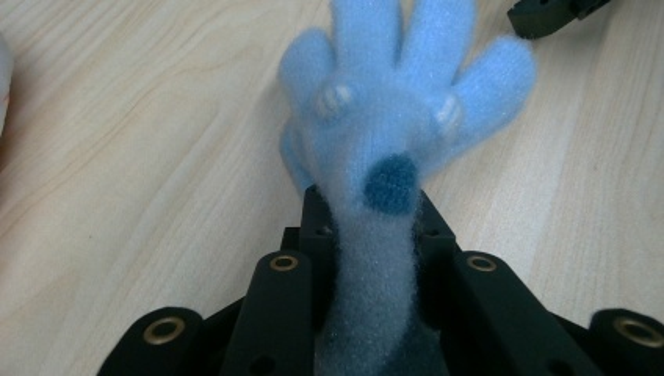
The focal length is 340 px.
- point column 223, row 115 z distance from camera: 12.9 centimeters
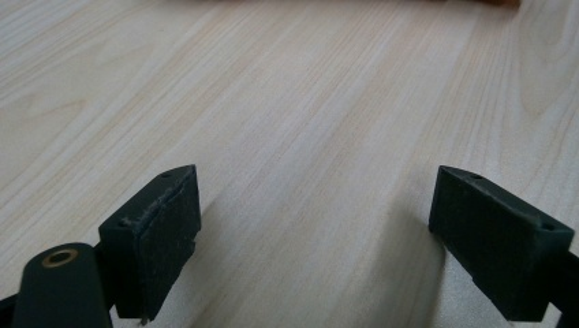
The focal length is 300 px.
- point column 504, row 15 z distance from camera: 15.7 centimeters
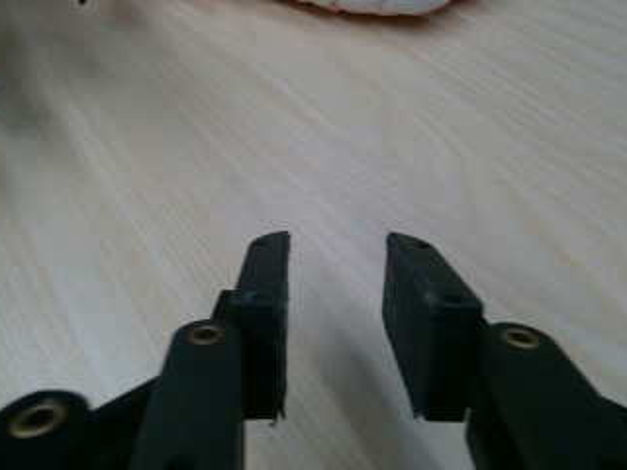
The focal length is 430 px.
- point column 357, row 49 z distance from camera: 20.7 centimeters
